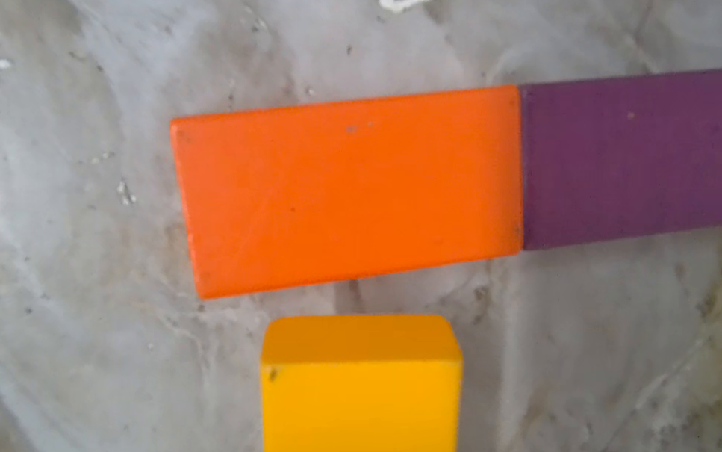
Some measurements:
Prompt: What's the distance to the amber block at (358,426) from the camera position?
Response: The depth is 7.2cm.

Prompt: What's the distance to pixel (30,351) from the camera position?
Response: The depth is 9.7cm.

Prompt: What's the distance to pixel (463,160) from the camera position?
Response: The depth is 9.0cm.

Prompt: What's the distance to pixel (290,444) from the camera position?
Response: The depth is 7.3cm.

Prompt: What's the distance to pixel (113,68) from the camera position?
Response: The depth is 9.1cm.

